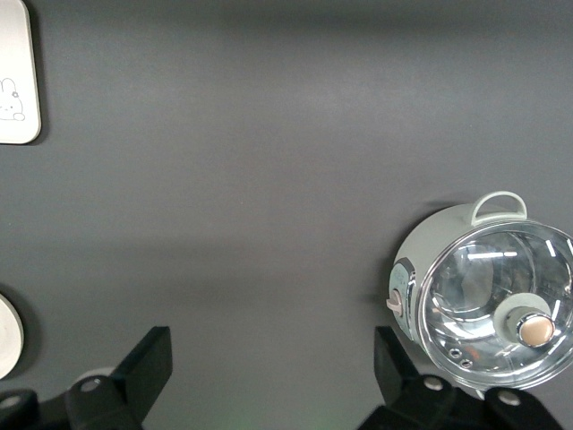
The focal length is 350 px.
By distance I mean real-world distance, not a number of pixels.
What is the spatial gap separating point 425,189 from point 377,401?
39.2cm

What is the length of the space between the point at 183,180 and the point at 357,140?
0.28m

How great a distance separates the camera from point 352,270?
57.9 cm

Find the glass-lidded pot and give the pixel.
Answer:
(488, 305)

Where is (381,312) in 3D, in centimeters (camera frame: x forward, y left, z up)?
(59.3, -15.9, -16.4)

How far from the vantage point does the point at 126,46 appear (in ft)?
1.70

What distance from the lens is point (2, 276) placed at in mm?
591

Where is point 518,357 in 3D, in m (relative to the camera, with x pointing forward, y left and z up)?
(0.468, -0.314, -0.193)

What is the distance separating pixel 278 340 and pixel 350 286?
15.9 centimetres

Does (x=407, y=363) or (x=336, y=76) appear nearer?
(x=407, y=363)

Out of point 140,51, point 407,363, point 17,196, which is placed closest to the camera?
point 407,363

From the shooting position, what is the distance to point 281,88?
1.722 feet

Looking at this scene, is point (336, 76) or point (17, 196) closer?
point (336, 76)

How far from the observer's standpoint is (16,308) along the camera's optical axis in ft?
1.97

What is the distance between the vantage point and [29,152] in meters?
0.55

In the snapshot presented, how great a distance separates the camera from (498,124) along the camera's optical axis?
530 millimetres

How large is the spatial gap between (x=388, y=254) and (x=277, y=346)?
25.0 cm

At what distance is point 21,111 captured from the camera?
0.53 meters
